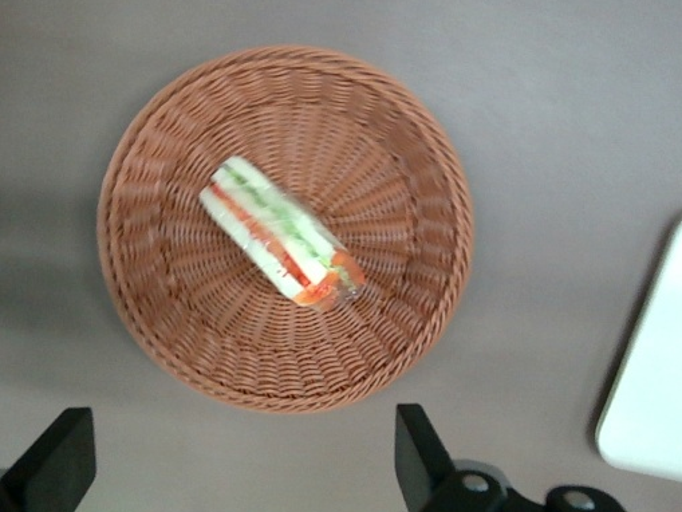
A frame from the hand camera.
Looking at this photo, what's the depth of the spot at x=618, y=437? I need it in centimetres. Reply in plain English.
I'd estimate 53.6 cm.

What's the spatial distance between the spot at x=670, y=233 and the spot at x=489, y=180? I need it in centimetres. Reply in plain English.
About 18.1 cm, straight-line.

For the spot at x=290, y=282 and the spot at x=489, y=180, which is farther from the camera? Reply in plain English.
That's the spot at x=489, y=180.

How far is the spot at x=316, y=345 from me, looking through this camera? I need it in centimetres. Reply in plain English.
Maybe 47.4 cm.

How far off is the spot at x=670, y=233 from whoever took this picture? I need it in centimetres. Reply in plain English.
I'd estimate 49.4 cm.

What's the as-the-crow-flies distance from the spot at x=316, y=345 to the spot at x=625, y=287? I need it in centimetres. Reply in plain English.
roughly 29.6 cm

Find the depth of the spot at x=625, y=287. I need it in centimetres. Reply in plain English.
The depth is 50.4 cm.

